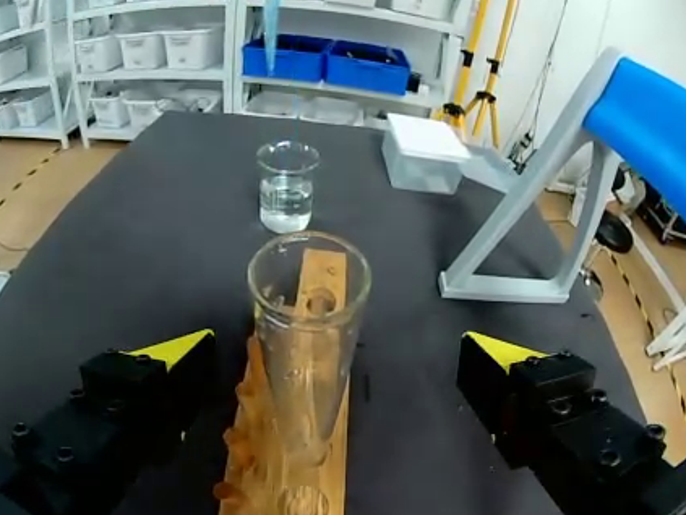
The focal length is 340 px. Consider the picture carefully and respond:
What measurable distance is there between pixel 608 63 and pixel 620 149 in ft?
0.24

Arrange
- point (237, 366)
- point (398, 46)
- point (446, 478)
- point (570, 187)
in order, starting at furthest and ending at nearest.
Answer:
point (570, 187), point (398, 46), point (237, 366), point (446, 478)

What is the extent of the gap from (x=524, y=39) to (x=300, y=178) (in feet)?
7.62

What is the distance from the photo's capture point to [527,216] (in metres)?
0.47

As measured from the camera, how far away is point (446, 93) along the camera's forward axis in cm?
177.1

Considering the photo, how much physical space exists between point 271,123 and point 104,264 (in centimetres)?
39.9

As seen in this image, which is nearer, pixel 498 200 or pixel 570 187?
pixel 498 200

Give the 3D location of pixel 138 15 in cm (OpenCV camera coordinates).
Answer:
(-143.2, -161.8, 159.7)

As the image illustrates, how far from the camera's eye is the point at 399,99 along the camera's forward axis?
1.58 meters

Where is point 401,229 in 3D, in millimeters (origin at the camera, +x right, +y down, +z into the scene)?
(70, -34, 407)

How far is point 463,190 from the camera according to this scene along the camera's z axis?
495mm

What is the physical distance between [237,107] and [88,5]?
140.6 cm

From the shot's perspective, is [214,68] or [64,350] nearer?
[64,350]

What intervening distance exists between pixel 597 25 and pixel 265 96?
249.6cm

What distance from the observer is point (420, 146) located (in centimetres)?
43.8

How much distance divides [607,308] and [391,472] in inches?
71.93

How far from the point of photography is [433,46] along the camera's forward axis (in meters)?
1.82

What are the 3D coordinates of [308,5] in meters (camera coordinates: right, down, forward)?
(-0.161, -1.169, 1.278)

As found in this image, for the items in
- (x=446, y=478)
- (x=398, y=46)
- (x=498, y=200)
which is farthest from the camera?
(x=398, y=46)

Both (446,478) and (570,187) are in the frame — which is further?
(570,187)

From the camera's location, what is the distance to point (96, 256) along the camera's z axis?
0.30 metres

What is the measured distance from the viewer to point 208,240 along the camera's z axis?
0.35m

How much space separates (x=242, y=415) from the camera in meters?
0.21
